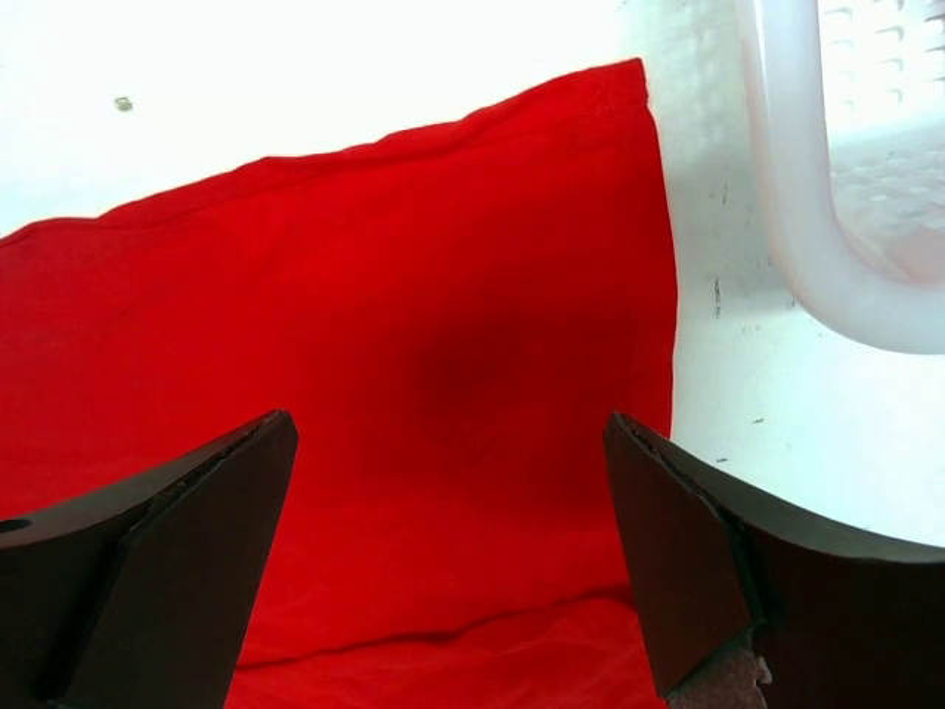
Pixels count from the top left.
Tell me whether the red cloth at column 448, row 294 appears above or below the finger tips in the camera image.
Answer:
In the camera image, the red cloth at column 448, row 294 is above the finger tips.
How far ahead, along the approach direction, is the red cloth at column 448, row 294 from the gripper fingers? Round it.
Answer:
Around 8 cm forward.
